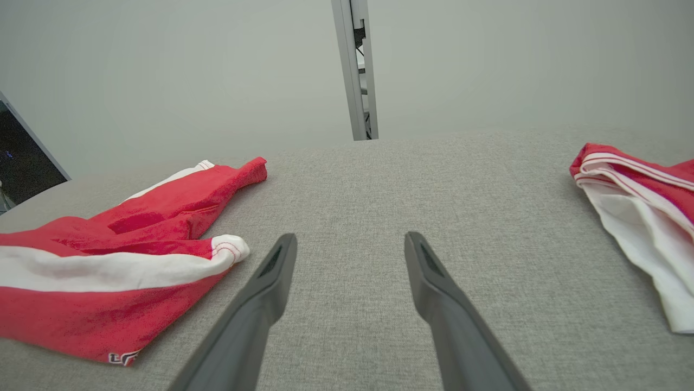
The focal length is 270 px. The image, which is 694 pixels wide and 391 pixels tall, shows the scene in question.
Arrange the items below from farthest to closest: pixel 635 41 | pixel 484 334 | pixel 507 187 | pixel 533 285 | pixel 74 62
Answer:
pixel 74 62
pixel 635 41
pixel 507 187
pixel 533 285
pixel 484 334

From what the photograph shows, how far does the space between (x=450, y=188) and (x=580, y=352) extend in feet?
0.510

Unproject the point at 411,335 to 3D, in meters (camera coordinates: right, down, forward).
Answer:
(0.036, 0.067, 0.150)

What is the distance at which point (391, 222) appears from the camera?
0.223m

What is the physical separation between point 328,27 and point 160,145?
56.4 centimetres

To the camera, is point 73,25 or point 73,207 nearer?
point 73,207

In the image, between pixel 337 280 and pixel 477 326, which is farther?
pixel 337 280

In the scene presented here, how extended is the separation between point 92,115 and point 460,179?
96.0 centimetres

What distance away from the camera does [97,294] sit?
0.161m

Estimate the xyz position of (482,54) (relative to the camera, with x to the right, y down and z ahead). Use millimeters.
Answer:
(280, -334, 544)

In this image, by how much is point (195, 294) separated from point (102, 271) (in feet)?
0.187

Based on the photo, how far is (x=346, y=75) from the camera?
24.01 inches

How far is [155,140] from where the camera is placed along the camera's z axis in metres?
0.744

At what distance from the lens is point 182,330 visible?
0.570ft

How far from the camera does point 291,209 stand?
258 millimetres

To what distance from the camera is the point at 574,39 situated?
497mm

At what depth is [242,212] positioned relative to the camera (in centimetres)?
26.8

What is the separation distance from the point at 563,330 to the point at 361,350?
0.359ft

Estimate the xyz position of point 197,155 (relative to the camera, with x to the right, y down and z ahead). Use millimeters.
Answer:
(-425, -171, 755)

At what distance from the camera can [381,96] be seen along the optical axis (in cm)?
63.3

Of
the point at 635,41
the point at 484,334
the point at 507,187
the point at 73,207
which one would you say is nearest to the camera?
the point at 484,334

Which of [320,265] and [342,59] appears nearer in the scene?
[320,265]

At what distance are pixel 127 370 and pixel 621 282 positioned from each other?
0.307 metres
